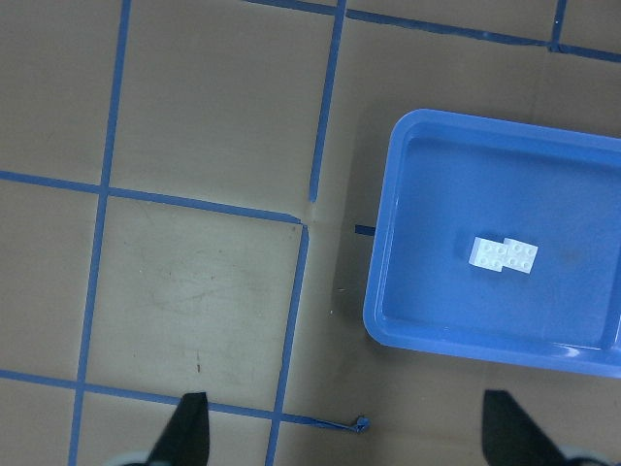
Sideways adjustment for the tray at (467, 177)?
A: 16.6 centimeters to the right B: 16.6 centimeters to the left

A

Given the gripper's current pointing direction, how far ahead of the fingertips is the tray?
A: 12.0 centimeters B: 21.0 centimeters C: 36.9 centimeters D: 64.7 centimeters

C

